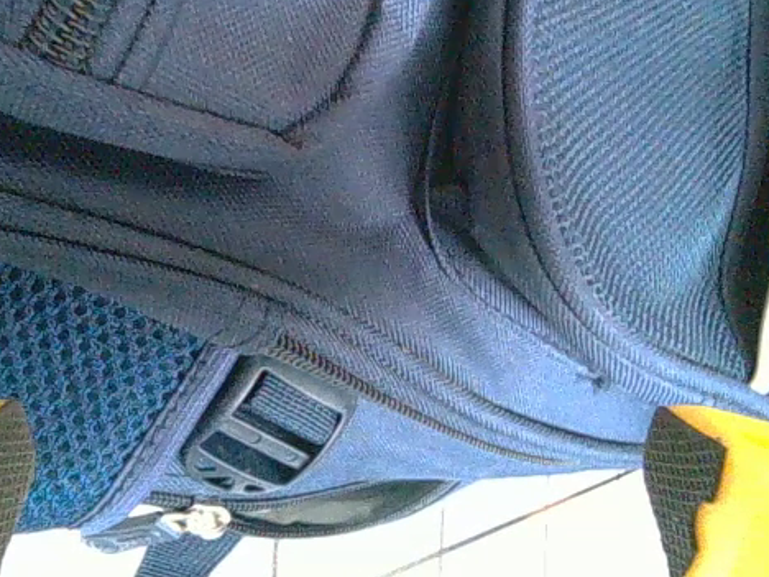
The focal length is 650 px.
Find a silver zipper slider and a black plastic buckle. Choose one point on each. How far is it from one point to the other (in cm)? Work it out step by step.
Silver zipper slider: at (207, 523), depth ≈ 15.9 cm
Black plastic buckle: at (276, 416), depth ≈ 14.4 cm
Difference in the image plane ≈ 3.6 cm
Depth difference = 15.9 - 14.4 = 1.5 cm
Total distance = sqrt(difference in the image plane^2 + depth difference^2) = sqrt(3.6^2 + 1.5^2) = 3.9 cm
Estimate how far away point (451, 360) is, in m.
0.13
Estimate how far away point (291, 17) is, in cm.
9.6
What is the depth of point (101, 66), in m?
0.08
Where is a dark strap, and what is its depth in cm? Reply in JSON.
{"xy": [178, 564], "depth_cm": 19.7}
